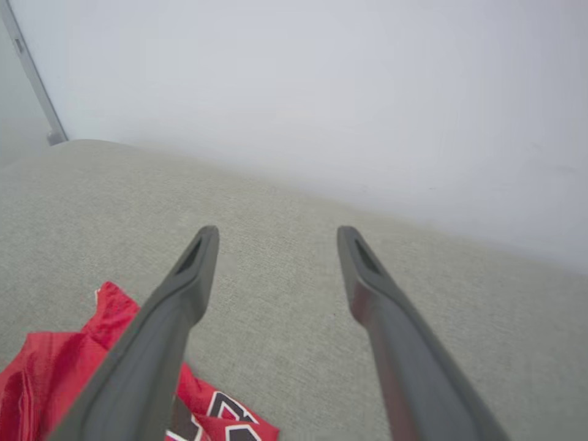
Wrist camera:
Q1. Camera distance of the spot at (161, 177)?
A. 49 cm
B. 195 cm
C. 98 cm
D. 24 cm
A1. A. 49 cm

Q2. Give me the direct distance from the spot at (161, 177) to the garment at (37, 380).
A. 63 cm
B. 35 cm
C. 111 cm
D. 20 cm
A2. B. 35 cm

Q3. Does the spot at (493, 138) lie farther from the camera than the garment at (37, 380)?
A. No
B. Yes
A3. B. Yes

Q4. How distant is the spot at (343, 237) from the spot at (49, 354)?
A. 24 cm
B. 13 cm
A4. A. 24 cm

Q5. From this vantage point, how far off is the spot at (92, 131)?
A. 415 cm
B. 87 cm
C. 905 cm
D. 190 cm
A5. B. 87 cm

Q6. Tell me if the spot at (343, 237) is farther away than the spot at (433, 143).
A. Yes
B. No
A6. B. No

Q7. Is it the spot at (6, 175) or the spot at (49, 354) that's closer to the camera?
A. the spot at (49, 354)
B. the spot at (6, 175)
A7. A. the spot at (49, 354)

Q8. what is distance between the spot at (6, 175) and the spot at (433, 143)
A. 103 cm
B. 73 cm
A8. B. 73 cm

